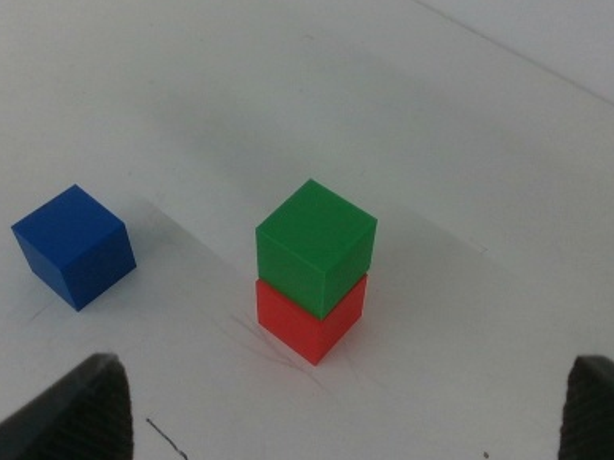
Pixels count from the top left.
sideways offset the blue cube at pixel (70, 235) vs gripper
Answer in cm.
16.2 cm to the left
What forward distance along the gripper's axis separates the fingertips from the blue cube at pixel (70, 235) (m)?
0.322 m
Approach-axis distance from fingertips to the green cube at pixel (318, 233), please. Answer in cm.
27.1 cm
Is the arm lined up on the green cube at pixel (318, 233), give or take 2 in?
No
